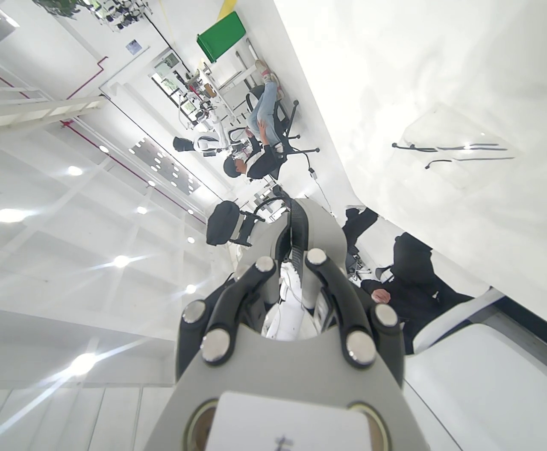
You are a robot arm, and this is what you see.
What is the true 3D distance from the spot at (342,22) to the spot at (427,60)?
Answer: Around 118 millimeters, point to point.
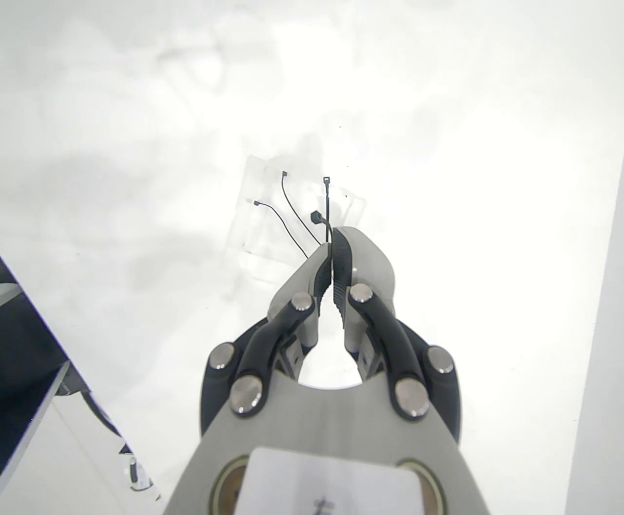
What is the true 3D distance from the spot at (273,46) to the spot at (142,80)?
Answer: Around 107 millimeters, point to point.
